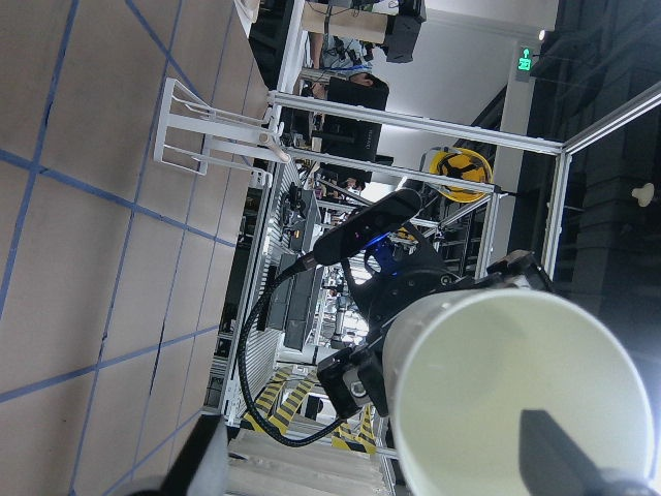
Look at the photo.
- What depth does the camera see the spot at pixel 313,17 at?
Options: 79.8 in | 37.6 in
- 79.8 in
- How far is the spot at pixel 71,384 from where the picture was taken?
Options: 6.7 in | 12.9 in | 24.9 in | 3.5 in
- 24.9 in
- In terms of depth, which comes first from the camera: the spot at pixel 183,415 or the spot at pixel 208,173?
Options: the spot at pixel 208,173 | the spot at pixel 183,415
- the spot at pixel 208,173
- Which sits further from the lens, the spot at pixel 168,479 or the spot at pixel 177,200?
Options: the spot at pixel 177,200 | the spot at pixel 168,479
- the spot at pixel 177,200
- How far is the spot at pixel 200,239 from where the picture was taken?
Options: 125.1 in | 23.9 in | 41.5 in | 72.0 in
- 41.5 in
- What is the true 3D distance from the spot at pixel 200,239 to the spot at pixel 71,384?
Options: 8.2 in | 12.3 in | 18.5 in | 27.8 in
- 18.5 in
